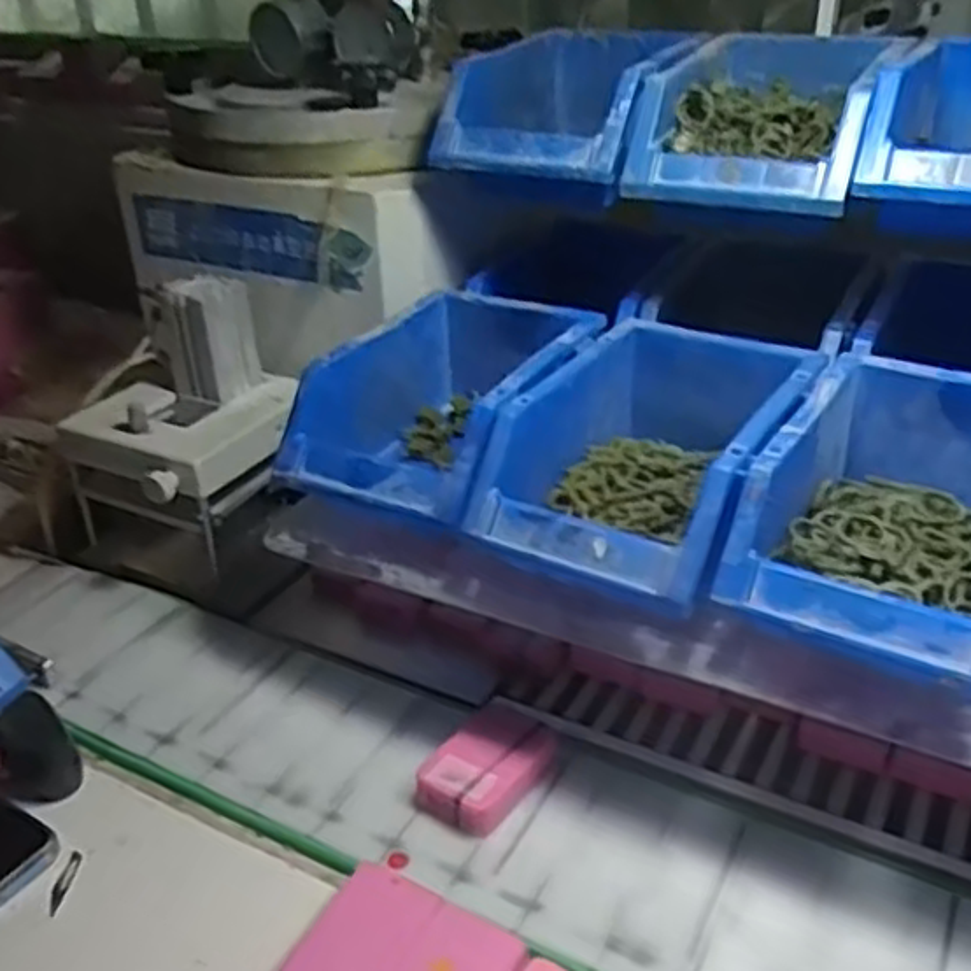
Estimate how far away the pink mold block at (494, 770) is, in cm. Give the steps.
Opposite edges: (530, 718), (438, 818)
True size ≈ 7.1 cm
Size in pixels = sqrt((530 - 438)^2 + (818 - 718)^2) = 136 px
Focal length ≈ 1000 px
Depth = focal length * true size / size in pixels = 1000 * 7.1 / 136 = 52.2 cm
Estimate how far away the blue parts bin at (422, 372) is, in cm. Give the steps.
Opposite edges: (274, 471), (605, 320)
True size ≈ 21.3 cm
Size in pixels = sqrt((605 - 274)^2 + (471 - 320)^2) = 364 px
Depth = focal length * true size / size in pixels = 1000 * 21.3 / 364 = 58.5 cm
